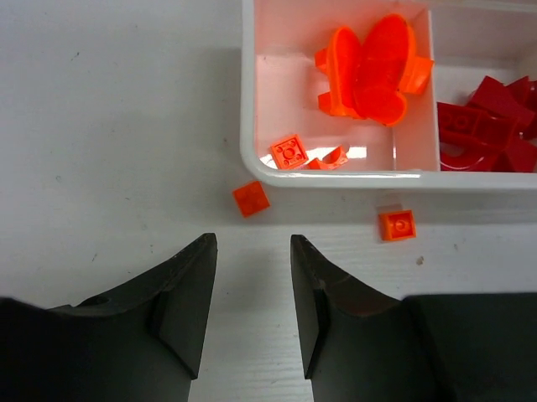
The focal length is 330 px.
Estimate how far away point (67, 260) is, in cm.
16.6
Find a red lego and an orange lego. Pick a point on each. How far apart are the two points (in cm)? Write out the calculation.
Red lego: at (289, 155), depth ≈ 17.8 cm
Orange lego: at (250, 197), depth ≈ 17.9 cm
Difference across the image ≈ 3.1 cm
Depth difference = 17.9 - 17.8 = 0.1 cm
Total distance = sqrt(difference across the image^2 + depth difference^2) = sqrt(3.1^2 + 0.1^2) = 3.1 cm
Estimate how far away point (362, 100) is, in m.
0.166
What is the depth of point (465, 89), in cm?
19.8
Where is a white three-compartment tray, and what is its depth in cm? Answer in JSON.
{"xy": [474, 39], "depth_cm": 17.6}
